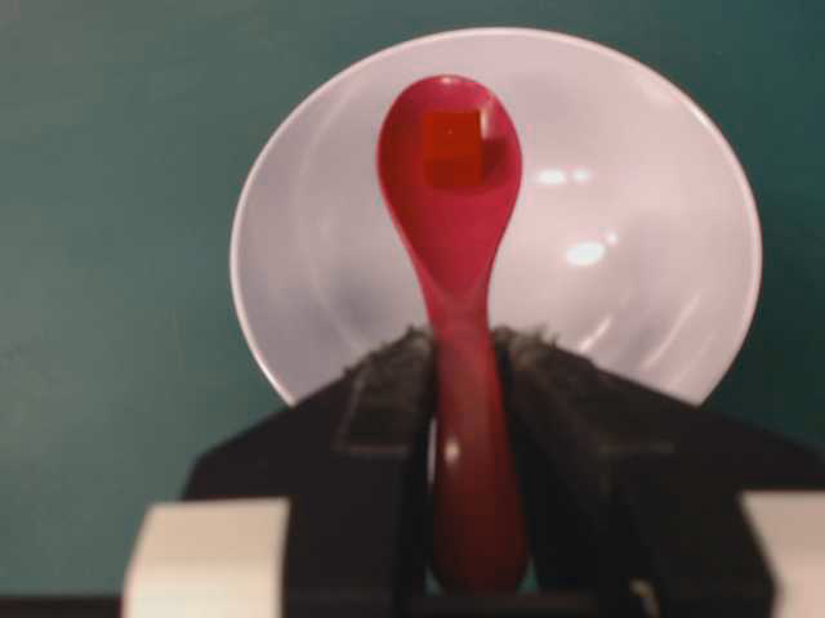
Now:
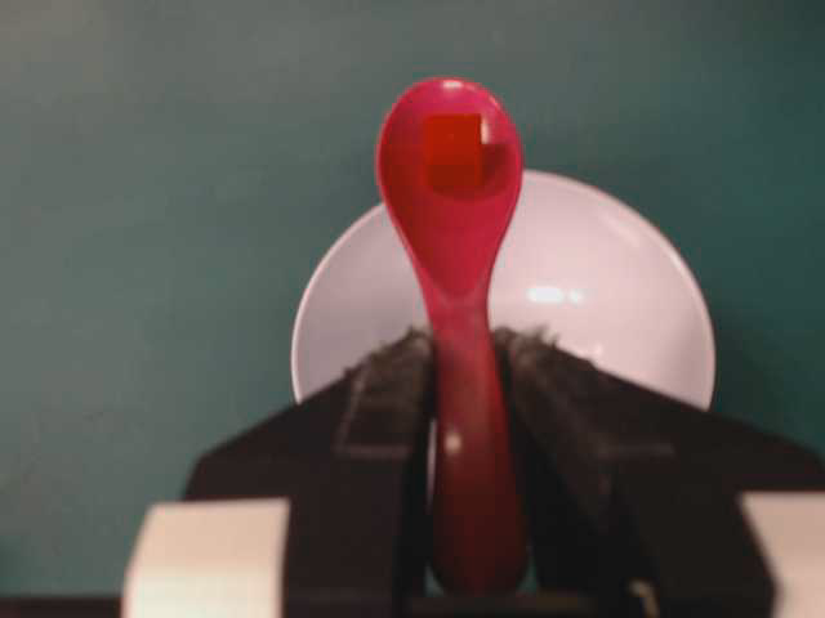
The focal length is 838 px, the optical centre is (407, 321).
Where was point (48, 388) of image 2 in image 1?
out of view
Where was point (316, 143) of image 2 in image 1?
[265, 26]
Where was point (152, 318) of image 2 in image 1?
[77, 237]
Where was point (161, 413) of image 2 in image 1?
[89, 348]
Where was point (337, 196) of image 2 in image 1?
[291, 86]
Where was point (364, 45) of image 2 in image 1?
out of view
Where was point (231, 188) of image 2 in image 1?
[166, 83]
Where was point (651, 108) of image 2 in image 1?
out of view
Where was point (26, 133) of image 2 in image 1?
out of view
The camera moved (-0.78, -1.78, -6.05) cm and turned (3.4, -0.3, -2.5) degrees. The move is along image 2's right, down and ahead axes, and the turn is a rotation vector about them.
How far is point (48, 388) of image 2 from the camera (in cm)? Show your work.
Match in image 1: out of view, so can't triangulate
Depth ≈ 38.1 cm
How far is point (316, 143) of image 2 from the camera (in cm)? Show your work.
Match in image 1: (265, 26)
Lens distortion: small
With the camera's turn undone = (265, 26) rotated by (-3.4, 0.3, 2.5) degrees = (284, 75)
Disparity in y = 75 - 143 = -68 px
Pixels from centre = 75 - 321 = -246 px
Depth = (focal length × move down - pixels from centre × move ahead) / disparity = (838 × (-1.78) - (-246) × (-6.05)) / (-68) = (-1491.64 - 1488.3) / (-68) = -2979.94 / (-68) = 43.8 cm
